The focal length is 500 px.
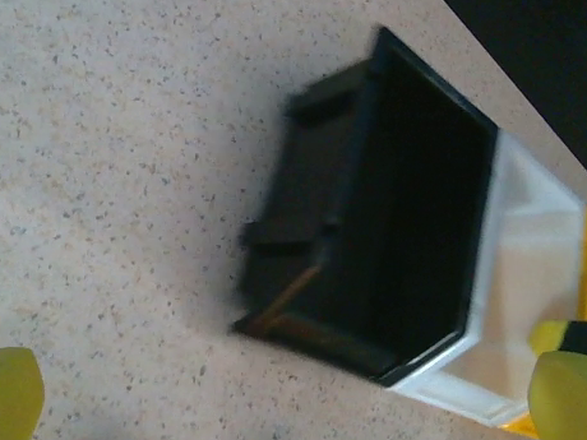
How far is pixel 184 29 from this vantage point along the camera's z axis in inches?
11.58

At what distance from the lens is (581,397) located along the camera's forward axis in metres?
0.08

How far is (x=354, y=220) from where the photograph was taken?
0.34 metres

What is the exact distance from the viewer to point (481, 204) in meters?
0.32

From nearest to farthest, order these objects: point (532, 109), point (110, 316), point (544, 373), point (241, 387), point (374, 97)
point (544, 373) < point (110, 316) < point (374, 97) < point (241, 387) < point (532, 109)

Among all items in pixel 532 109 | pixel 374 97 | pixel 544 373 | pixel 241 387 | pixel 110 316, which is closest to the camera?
pixel 544 373

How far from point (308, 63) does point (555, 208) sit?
0.22m

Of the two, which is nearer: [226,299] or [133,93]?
[133,93]

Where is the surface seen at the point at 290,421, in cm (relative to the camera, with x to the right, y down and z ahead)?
(-0.2, 12.1, 30.6)

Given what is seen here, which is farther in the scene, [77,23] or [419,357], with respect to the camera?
[419,357]

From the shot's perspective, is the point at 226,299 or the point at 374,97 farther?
the point at 226,299

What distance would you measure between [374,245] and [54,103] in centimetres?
22.3

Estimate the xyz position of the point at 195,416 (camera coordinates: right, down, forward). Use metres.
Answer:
(-0.052, 0.105, 0.268)

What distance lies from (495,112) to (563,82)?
9.0cm

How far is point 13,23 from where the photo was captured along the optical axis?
0.23 meters

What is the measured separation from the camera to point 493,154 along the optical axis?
1.080ft

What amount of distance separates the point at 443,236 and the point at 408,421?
0.468 ft

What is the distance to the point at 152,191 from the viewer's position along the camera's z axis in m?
0.27

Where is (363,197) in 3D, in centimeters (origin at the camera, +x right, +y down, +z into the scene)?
(4.8, -1.6, 34.9)

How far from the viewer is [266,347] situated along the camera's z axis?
0.989 feet

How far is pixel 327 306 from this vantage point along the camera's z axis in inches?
12.70

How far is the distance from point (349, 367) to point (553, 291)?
7.32 inches

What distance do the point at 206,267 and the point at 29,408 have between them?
0.632 ft
